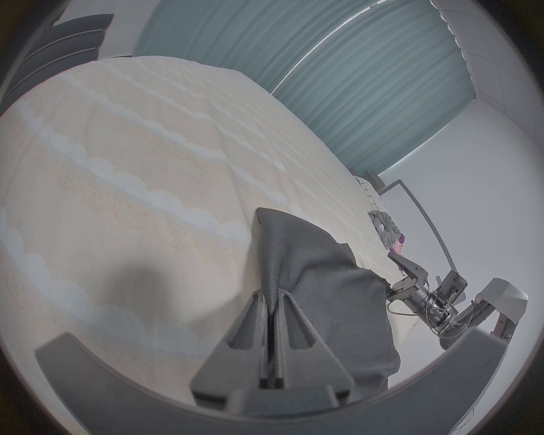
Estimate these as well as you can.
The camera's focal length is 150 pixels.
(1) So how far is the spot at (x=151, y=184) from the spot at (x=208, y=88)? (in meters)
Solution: I'd say 0.299m.
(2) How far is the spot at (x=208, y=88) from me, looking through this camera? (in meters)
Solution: Approximately 0.234m.
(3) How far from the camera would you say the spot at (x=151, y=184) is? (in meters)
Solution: Somewhere near 0.082m.
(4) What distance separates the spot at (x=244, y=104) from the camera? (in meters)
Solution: 0.314m, roughly.
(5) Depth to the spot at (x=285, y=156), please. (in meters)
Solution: It's 0.281m away.
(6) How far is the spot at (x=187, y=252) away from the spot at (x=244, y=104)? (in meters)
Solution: It comes to 0.388m.
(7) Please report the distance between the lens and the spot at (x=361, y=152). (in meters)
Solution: I'd say 1.520m.
